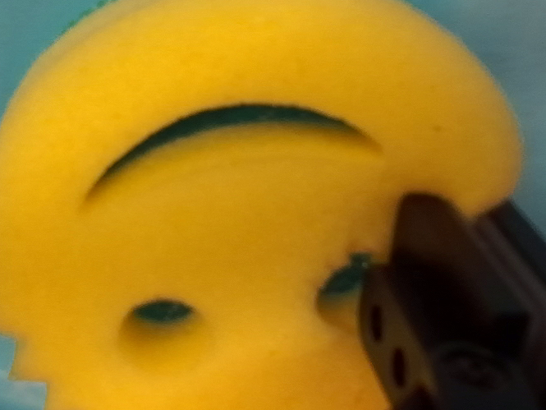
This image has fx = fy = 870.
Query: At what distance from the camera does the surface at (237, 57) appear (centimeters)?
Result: 13.8
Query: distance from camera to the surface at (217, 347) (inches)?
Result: 6.7
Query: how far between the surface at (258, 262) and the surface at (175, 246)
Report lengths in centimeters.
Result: 1.5
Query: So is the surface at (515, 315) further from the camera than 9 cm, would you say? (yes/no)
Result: Yes
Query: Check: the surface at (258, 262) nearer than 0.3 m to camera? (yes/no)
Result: Yes
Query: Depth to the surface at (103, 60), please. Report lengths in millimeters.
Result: 135
